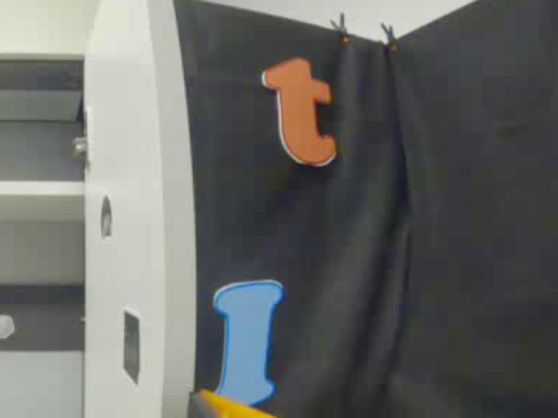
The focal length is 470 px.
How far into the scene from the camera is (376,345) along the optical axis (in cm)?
104.6

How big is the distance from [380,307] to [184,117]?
95.3cm

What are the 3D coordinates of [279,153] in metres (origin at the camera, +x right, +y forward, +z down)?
(0.003, 0.970, -0.130)

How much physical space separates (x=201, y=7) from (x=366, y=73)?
1.528ft

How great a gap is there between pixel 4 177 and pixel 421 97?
0.992 metres

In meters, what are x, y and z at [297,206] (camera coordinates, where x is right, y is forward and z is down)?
(0.040, 0.982, -0.007)

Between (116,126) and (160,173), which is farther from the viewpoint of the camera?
(116,126)

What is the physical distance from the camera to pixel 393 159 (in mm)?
1133

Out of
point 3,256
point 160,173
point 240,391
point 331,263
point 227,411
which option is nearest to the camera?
point 227,411

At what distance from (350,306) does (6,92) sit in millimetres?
841

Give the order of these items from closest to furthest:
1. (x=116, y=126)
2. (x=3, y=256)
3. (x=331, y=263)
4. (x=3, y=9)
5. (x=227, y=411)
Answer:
(x=227, y=411), (x=116, y=126), (x=3, y=9), (x=3, y=256), (x=331, y=263)

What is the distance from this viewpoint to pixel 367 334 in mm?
1044

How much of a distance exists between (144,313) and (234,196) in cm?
69.2

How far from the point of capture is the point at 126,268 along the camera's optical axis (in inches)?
10.08

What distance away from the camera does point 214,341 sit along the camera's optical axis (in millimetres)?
860

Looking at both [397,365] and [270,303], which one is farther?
[397,365]

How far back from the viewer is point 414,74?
114.8 centimetres

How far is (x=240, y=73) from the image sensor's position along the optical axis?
0.958 m

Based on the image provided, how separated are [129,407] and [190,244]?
0.128 m

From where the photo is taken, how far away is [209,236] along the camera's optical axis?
0.867m

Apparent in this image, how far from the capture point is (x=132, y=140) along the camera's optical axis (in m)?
0.246

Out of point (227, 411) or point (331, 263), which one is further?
point (331, 263)

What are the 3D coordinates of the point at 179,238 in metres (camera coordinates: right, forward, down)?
(-0.044, 0.197, 0.015)
